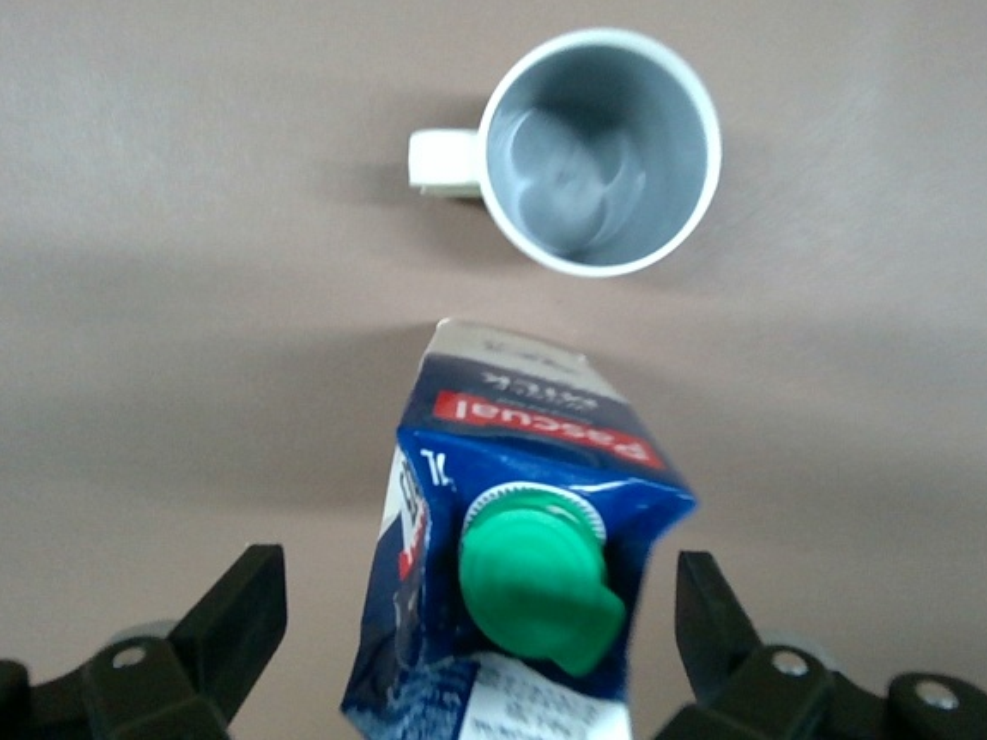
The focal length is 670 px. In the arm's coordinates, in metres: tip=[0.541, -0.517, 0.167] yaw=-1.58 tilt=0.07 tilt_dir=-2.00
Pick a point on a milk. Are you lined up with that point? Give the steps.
Milk: pixel (536, 448)
Where the gripper would land: (482, 586)
Gap right in the picture ≈ 0.014 m
Gap up in the picture ≈ 0.038 m
Picture right, in the arm's axes = (cos(yaw), sin(yaw)) = (cos(-1.58), sin(-1.58)) = (-0.009, -1.000)
Picture up, in the arm's axes = (-sin(yaw), cos(yaw)) = (1.000, -0.009)
Move = gap right × picture right + gap up × picture up = 0.014 × (-0.009, -1.000) + 0.038 × (1.000, -0.009) = (0.038, -0.014) m
New position = tip + move = (0.541, -0.517) + (0.038, -0.014) = (0.579, -0.531) m
Distance to move = √(0.038² + (-0.014)²) = 0.040 m
Lined up (within 0.02 m)? 0.040 ≥ 0.02, so no
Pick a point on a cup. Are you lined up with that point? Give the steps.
Cup: pixel (603, 150)
Where the gripper would land: (482, 586)
Gap right in the picture ≈ 0.062 m
Gap up in the picture ≈ 0.131 m
Picture right, in the arm's axes = (cos(yaw), sin(yaw)) = (cos(-1.58), sin(-1.58)) = (-0.009, -1.000)
Picture up, in the arm's axes = (-sin(yaw), cos(yaw)) = (1.000, -0.009)
Move = gap right × picture right + gap up × picture up = 0.062 × (-0.009, -1.000) + 0.131 × (1.000, -0.009) = (0.130, -0.063) m
New position = tip + move = (0.541, -0.517) + (0.130, -0.063) = (0.671, -0.580) m
Distance to move = √(0.130² + (-0.063)²) = 0.144 m
Lined up (within 0.02 m)? 0.144 ≥ 0.02, so no
